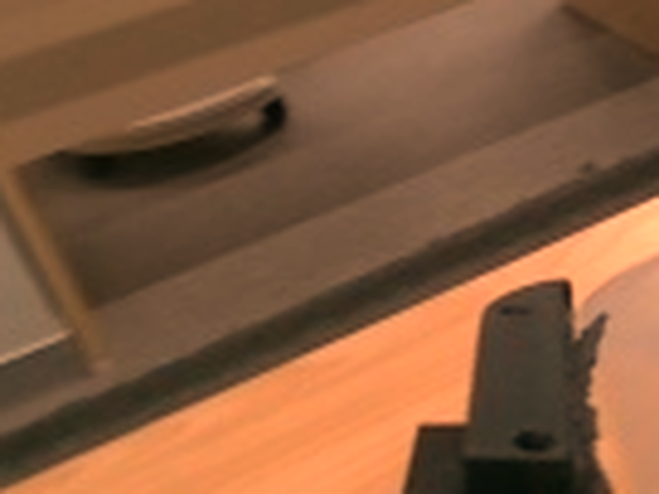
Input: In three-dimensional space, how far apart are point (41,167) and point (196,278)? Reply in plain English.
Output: 2 feet
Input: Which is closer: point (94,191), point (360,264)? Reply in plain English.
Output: Point (360,264) is nearer.
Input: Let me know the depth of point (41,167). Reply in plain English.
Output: 7 feet.
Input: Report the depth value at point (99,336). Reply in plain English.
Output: Depth: 5 feet.
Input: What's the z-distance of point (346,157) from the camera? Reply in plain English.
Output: Looks like 6 feet.
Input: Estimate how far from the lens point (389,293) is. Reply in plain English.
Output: Its depth is about 5 feet.
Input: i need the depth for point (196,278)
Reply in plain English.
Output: 6 feet from the camera.
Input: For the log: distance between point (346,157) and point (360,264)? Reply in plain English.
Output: About 1 foot apart.
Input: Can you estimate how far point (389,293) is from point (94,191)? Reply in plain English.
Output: Roughly 2 feet.
